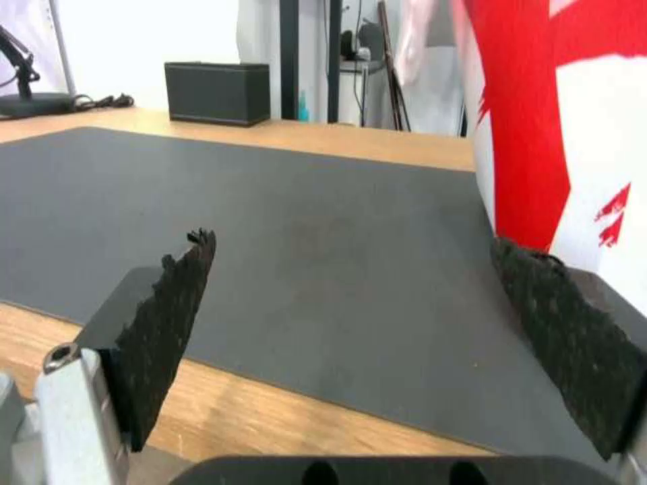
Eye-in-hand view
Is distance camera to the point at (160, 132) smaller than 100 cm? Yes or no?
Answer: yes
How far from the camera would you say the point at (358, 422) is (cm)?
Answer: 18.9 cm
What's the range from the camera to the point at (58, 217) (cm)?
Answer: 37.1 cm
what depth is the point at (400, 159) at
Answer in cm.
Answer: 58.4 cm
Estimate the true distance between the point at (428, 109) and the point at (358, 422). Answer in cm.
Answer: 301.4 cm
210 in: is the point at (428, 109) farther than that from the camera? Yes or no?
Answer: no
